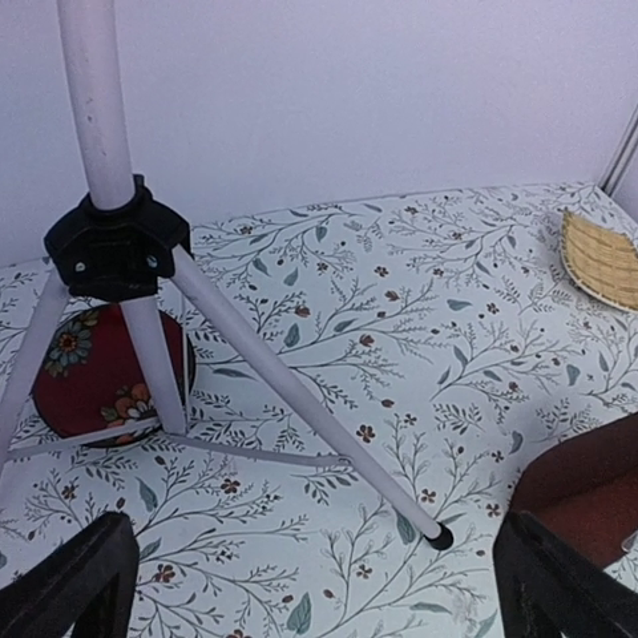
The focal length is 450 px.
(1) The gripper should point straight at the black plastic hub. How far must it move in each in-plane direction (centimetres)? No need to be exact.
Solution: Left 8 centimetres, up 4 centimetres
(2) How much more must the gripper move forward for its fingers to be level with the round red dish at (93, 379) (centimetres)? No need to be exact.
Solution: 26 centimetres
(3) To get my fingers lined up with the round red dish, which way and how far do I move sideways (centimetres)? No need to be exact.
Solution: Left 21 centimetres
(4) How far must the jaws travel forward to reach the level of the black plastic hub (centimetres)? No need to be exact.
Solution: 10 centimetres
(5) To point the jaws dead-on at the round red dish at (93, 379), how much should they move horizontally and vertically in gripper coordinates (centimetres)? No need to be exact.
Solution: Left 21 centimetres, down 13 centimetres
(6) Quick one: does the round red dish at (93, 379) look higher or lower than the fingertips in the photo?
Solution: Higher
